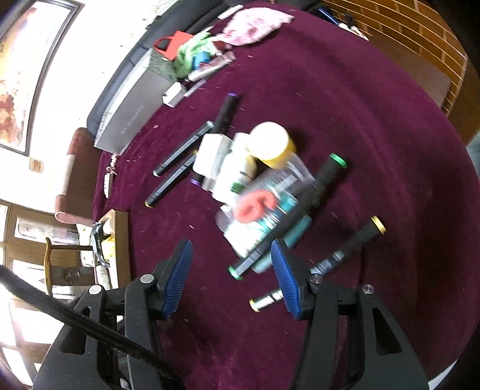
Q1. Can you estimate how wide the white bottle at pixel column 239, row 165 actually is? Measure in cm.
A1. 3.6

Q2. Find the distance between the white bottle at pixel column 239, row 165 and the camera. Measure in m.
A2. 0.181

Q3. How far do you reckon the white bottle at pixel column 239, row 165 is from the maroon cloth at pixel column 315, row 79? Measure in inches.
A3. 5.7

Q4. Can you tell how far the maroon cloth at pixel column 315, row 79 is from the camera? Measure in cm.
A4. 17.1

